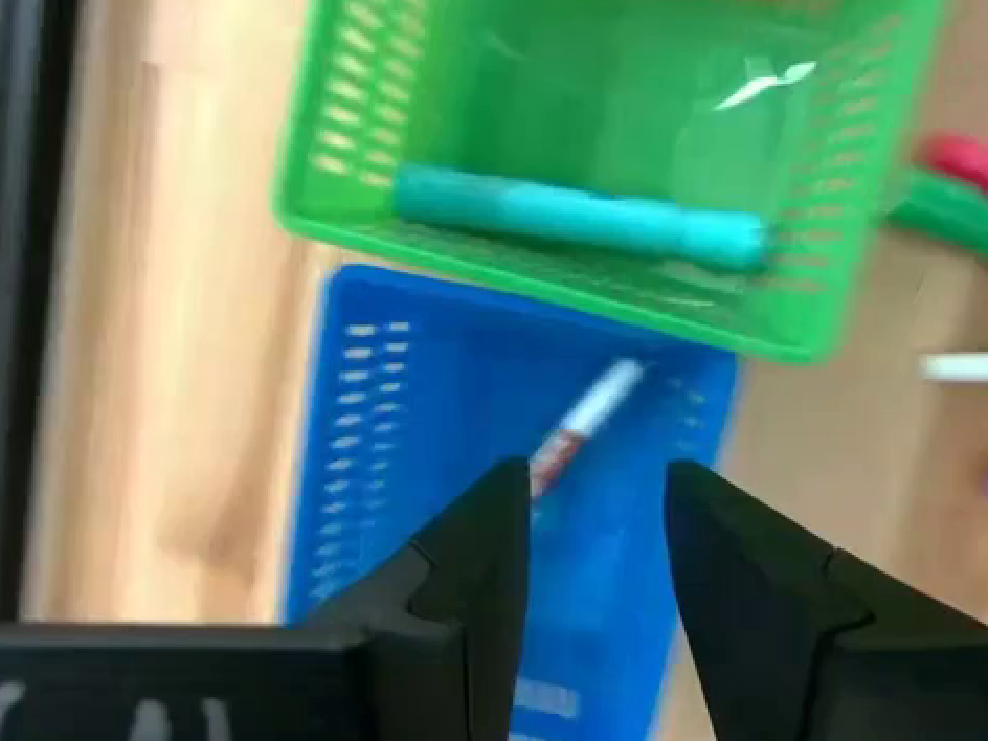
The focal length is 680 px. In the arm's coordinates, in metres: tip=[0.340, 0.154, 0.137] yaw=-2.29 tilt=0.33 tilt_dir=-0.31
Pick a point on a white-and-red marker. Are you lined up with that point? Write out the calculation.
White-and-red marker: pixel (585, 423)
Going straight down, the gripper lands at: (626, 416)
Error right in the image ≈ -0.014 m
Error up in the image ≈ -0.002 m
Image right, in the arm's axes = (cos(yaw), sin(yaw)) = (cos(-2.29), sin(-2.29)) = (-0.659, -0.752)
Image up, in the arm's axes = (-sin(yaw), cos(yaw)) = (0.752, -0.659)
Move = error right × image right + error up × image up = -0.014 × (-0.659, -0.752) + (-0.002) × (0.752, -0.659) = (0.008, 0.012) m
Goal = tip + move = (0.340, 0.154) + (0.008, 0.012) = (0.348, 0.166) m
Distance to move = √(0.008² + 0.012²) = 0.014 m
Lined up (within 0.02 m)? 0.014 < 0.02, so yes
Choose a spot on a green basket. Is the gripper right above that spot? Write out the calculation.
Green basket: pixel (323, 191)
Going straight down, the gripper lands at: (626, 416)
Error right in the image ≈ -0.085 m
Error up in the image ≈ 0.069 m
Image right, in the arm's axes = (cos(yaw), sin(yaw)) = (cos(-2.29), sin(-2.29)) = (-0.659, -0.752)
Image up, in the arm's axes = (-sin(yaw), cos(yaw)) = (0.752, -0.659)
Move = error right × image right + error up × image up = -0.085 × (-0.659, -0.752) + 0.069 × (0.752, -0.659) = (0.108, 0.018) m
Goal = tip + move = (0.340, 0.154) + (0.108, 0.018) = (0.448, 0.172) m
Distance to move = √(0.108² + 0.018²) = 0.109 m
Lined up (within 0.02 m)? 0.109 ≥ 0.02, so no
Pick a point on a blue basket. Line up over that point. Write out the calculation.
Blue basket: pixel (375, 457)
Going straight down, the gripper lands at: (626, 416)
Error right in the image ≈ -0.084 m
Error up in the image ≈ -0.013 m
Image right, in the arm's axes = (cos(yaw), sin(yaw)) = (cos(-2.29), sin(-2.29)) = (-0.659, -0.752)
Image up, in the arm's axes = (-sin(yaw), cos(yaw)) = (0.752, -0.659)
Move = error right × image right + error up × image up = -0.084 × (-0.659, -0.752) + (-0.013) × (0.752, -0.659) = (0.046, 0.072) m
Goal = tip + move = (0.340, 0.154) + (0.046, 0.072) = (0.386, 0.226) m
Distance to move = √(0.046² + 0.072²) = 0.085 m
Lined up before moving (within 0.02 m)? 0.085 ≥ 0.02, so no
